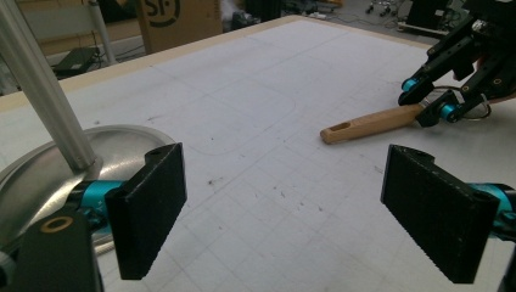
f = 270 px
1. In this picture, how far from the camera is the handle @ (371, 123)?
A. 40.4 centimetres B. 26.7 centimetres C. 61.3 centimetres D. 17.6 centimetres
B
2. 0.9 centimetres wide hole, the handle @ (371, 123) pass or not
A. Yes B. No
B
